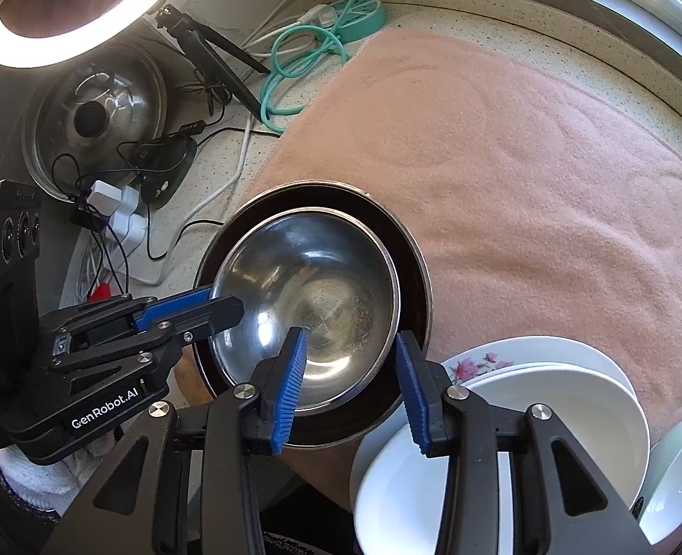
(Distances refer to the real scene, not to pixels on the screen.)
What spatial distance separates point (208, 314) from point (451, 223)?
0.528 ft

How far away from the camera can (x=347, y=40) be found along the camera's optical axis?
0.305 m

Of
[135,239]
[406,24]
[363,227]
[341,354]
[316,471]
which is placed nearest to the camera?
[363,227]

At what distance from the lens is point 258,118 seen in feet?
1.031

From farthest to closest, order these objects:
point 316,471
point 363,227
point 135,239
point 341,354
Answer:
1. point 135,239
2. point 316,471
3. point 341,354
4. point 363,227

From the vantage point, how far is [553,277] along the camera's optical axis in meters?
0.152

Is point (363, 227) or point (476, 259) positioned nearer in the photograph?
point (363, 227)

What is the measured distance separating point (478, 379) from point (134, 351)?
154 millimetres

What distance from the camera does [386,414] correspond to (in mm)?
121

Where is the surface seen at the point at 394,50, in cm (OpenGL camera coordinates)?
(5.4, 23.4, -22.9)

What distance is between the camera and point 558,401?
0.106m

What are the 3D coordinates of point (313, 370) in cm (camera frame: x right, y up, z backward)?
(-1.6, -5.4, -16.2)

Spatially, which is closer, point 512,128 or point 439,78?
point 512,128

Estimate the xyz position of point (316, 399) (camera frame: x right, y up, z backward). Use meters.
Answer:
(-0.013, -0.062, -0.138)

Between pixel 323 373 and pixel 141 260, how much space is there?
372 mm

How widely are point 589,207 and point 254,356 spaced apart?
0.823 feet

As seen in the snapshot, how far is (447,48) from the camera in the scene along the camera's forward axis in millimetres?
212

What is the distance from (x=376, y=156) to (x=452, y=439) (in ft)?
0.676

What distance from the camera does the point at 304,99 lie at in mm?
309

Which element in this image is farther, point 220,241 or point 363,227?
point 220,241

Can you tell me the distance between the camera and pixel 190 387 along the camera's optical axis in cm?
25.7

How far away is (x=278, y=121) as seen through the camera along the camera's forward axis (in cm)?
31.4

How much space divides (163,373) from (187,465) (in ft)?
0.151
